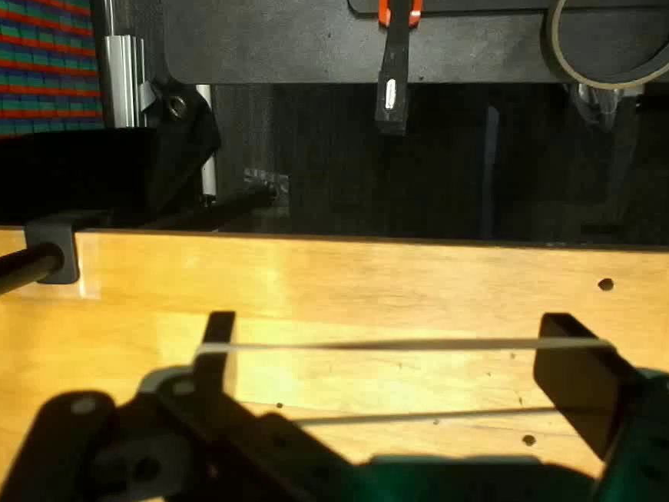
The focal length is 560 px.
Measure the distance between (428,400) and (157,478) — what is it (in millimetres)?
361

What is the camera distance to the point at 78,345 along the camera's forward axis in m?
0.487

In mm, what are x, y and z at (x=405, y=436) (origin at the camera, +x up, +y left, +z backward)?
(-149, -56, -459)

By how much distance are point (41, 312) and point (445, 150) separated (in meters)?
0.976

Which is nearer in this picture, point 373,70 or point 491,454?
point 491,454

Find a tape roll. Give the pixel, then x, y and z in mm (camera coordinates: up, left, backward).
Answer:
(556, 34), at (186, -189, -505)

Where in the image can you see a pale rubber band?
(402, 345)

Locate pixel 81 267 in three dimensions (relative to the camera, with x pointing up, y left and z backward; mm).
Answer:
(-14, 218, -466)

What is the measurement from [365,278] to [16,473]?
13.94 inches

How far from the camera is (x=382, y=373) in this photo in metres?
0.448

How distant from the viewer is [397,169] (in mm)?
1303

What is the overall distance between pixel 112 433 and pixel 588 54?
1.741 ft

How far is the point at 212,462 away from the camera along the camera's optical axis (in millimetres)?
94

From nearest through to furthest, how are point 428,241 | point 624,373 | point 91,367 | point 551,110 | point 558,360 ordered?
1. point 624,373
2. point 558,360
3. point 428,241
4. point 91,367
5. point 551,110

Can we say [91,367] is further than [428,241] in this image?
Yes

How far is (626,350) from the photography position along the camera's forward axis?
414 mm

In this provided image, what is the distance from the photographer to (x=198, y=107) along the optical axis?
1.279 metres

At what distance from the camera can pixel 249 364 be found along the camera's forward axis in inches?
18.31

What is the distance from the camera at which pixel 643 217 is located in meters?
1.249
